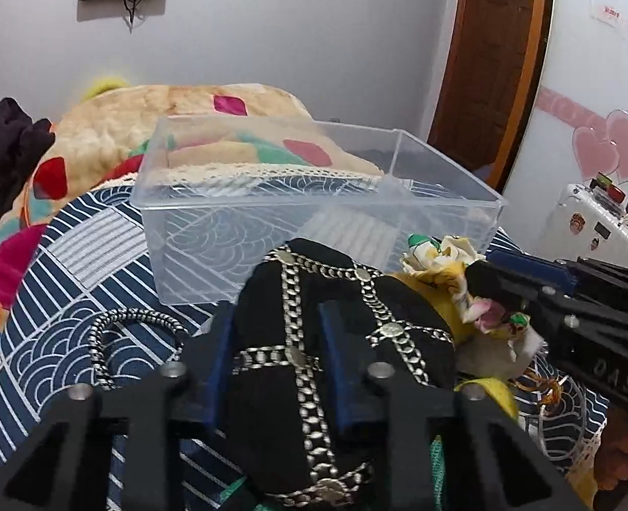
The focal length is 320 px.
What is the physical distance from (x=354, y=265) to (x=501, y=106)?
2071 mm

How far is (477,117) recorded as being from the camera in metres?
1.77

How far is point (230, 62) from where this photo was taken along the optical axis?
1281 millimetres

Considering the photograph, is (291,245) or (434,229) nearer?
(291,245)

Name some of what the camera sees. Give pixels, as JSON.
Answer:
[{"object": "black chain-trimmed bag", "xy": [314, 342]}]

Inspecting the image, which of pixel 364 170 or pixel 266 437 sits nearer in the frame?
pixel 266 437

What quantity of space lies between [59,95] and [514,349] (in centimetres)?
164.1

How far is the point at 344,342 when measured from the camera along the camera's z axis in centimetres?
9.3

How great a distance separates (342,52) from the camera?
1527mm

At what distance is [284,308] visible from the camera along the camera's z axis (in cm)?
11.7

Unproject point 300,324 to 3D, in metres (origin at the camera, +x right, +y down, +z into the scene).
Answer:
(-0.005, 0.025, 0.113)

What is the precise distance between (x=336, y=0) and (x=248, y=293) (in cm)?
181.4

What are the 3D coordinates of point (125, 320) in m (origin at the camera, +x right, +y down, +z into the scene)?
(-0.106, 0.039, 0.154)

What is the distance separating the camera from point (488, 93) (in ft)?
5.35

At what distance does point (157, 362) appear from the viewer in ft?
0.47

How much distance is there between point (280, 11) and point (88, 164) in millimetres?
1314

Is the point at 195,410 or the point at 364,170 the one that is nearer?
the point at 195,410

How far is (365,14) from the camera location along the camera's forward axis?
1417 mm
